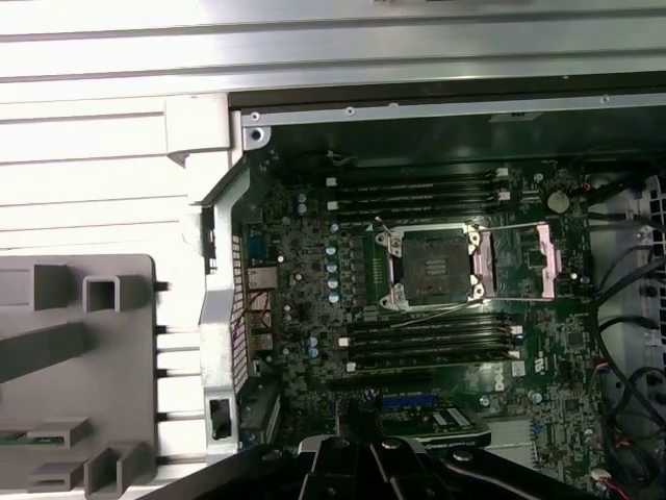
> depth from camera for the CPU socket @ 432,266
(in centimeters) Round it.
approx. 36cm
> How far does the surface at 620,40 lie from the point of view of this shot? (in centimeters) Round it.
approx. 38cm
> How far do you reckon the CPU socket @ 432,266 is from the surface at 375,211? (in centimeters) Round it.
approx. 7cm
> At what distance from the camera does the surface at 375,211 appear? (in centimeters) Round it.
approx. 36cm
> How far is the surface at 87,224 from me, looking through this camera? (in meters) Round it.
approx. 0.38m
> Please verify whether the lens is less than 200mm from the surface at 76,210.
no
